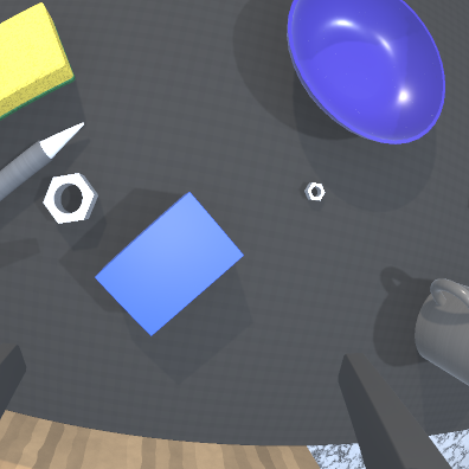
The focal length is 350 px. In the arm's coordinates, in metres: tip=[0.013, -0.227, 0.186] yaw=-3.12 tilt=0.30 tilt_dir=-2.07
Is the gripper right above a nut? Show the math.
Nut: at (57, 194)
Spot straight below the gripper: (166, 275)
Error right in the picture ≈ -0.077 m
Error up in the picture ≈ 0.052 m
Picture right, in the arm's axes = (cos(yaw), sin(yaw)) = (cos(-3.12), sin(-3.12)) = (-1.000, -0.022)
Picture up, in the arm's axes = (-sin(yaw), cos(yaw)) = (0.022, -1.000)
Move = error right × picture right + error up × picture up = -0.077 × (-1.000, -0.022) + 0.052 × (0.022, -1.000) = (0.078, -0.050) m
Goal = tip + move = (0.013, -0.227) + (0.078, -0.050) = (0.091, -0.277) m
Distance to move = √(0.078² + (-0.050)²) = 0.093 m
Lined up (within 0.02 m)? 0.093 ≥ 0.02, so no
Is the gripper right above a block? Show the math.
Block: at (168, 264)
Spot straight below the gripper: (166, 275)
Error right in the picture ≈ 0.001 m
Error up in the picture ≈ 0.007 m
Picture right, in the arm's axes = (cos(yaw), sin(yaw)) = (cos(-3.12), sin(-3.12)) = (-1.000, -0.022)
Picture up, in the arm's axes = (-sin(yaw), cos(yaw)) = (0.022, -1.000)
Move = error right × picture right + error up × picture up = 0.001 × (-1.000, -0.022) + 0.007 × (0.022, -1.000) = (-0.001, -0.007) m
Goal = tip + move = (0.013, -0.227) + (-0.001, -0.007) = (0.012, -0.234) m
Distance to move = √((-0.001)² + (-0.007)²) = 0.007 m
Lined up (within 0.02 m)? 0.007 < 0.02, so yes
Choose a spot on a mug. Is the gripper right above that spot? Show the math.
Mug: at (464, 333)
Spot straight below the gripper: (166, 275)
Error right in the picture ≈ 0.239 m
Error up in the picture ≈ -0.050 m
Picture right, in the arm's axes = (cos(yaw), sin(yaw)) = (cos(-3.12), sin(-3.12)) = (-1.000, -0.022)
Picture up, in the arm's axes = (-sin(yaw), cos(yaw)) = (0.022, -1.000)
Move = error right × picture right + error up × picture up = 0.239 × (-1.000, -0.022) + (-0.050) × (0.022, -1.000) = (-0.240, 0.045) m
Goal = tip + move = (0.013, -0.227) + (-0.240, 0.045) = (-0.227, -0.182) m
Distance to move = √((-0.240)² + 0.045²) = 0.244 m
Lined up (within 0.02 m)? 0.244 ≥ 0.02, so no
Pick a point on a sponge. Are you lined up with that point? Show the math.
Sponge: at (2, 71)
Spot straight below the gripper: (166, 275)
Error right in the picture ≈ -0.114 m
Error up in the picture ≈ 0.139 m
Picture right, in the arm's axes = (cos(yaw), sin(yaw)) = (cos(-3.12), sin(-3.12)) = (-1.000, -0.022)
Picture up, in the arm's axes = (-sin(yaw), cos(yaw)) = (0.022, -1.000)
Move = error right × picture right + error up × picture up = -0.114 × (-1.000, -0.022) + 0.139 × (0.022, -1.000) = (0.117, -0.136) m
Goal = tip + move = (0.013, -0.227) + (0.117, -0.136) = (0.130, -0.363) m
Distance to move = √(0.117² + (-0.136)²) = 0.179 m
Lined up (within 0.02 m)? 0.179 ≥ 0.02, so no
